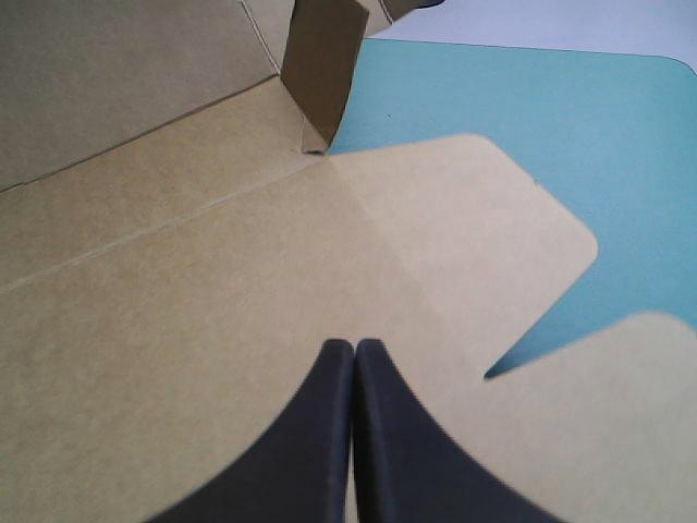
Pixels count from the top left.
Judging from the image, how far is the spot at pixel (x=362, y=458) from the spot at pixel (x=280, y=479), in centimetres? Approx. 2.7 centimetres.
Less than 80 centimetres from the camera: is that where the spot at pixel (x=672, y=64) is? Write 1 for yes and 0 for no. 1
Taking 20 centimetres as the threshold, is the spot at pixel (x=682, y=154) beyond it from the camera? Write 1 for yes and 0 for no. 1
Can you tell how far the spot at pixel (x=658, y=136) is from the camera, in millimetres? Approx. 462 millimetres.
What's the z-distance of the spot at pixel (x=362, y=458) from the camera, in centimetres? Approx. 9.2 centimetres.
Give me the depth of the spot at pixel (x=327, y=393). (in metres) Approx. 0.093 metres.
